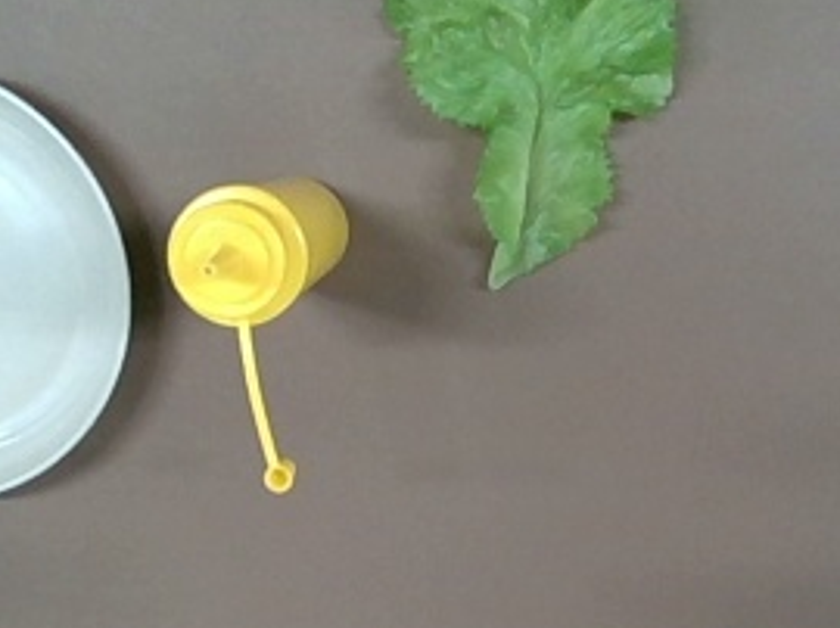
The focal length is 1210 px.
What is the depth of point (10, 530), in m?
0.577
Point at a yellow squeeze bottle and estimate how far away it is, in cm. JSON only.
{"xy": [253, 240], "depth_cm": 39.0}
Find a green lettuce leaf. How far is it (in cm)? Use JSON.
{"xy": [530, 7], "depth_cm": 49.9}
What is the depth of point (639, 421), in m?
0.550
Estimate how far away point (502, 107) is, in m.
0.503
